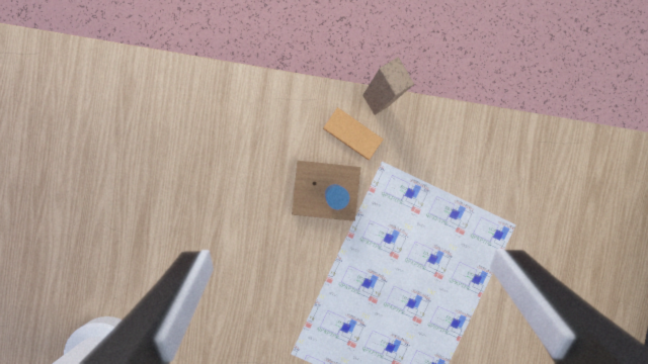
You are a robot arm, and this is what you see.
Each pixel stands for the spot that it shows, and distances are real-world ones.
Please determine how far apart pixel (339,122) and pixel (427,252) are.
8.5 in

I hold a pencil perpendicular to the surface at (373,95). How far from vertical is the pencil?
90°

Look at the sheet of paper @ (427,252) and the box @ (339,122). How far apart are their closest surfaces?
0.7 in

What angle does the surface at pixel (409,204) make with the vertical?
90°

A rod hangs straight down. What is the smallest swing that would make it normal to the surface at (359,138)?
0°

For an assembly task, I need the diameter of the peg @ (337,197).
1.1 in

